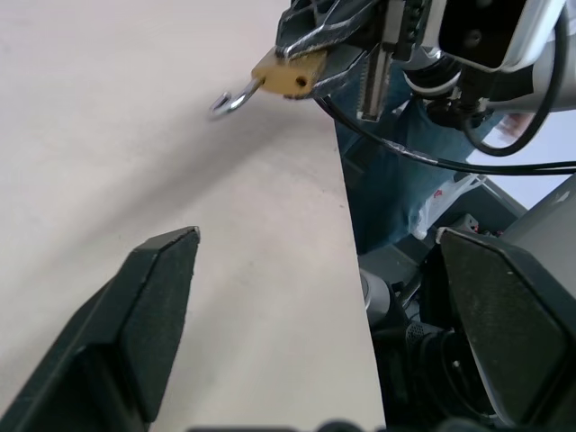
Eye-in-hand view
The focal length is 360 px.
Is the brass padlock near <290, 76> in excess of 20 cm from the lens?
Nope

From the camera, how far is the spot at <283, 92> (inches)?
Roughly 5.2 in.

